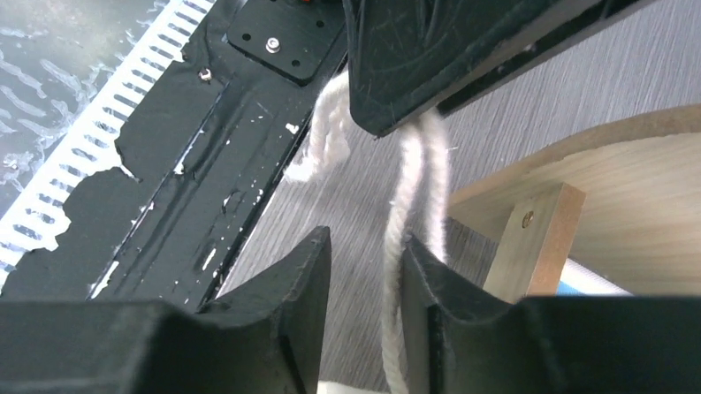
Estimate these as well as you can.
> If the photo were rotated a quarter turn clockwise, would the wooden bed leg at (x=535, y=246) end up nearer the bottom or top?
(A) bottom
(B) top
A
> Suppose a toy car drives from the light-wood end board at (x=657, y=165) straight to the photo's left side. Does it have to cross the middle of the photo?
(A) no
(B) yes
B
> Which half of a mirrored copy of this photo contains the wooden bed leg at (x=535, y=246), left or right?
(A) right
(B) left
B
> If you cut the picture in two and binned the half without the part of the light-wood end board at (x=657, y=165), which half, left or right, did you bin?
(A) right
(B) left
B
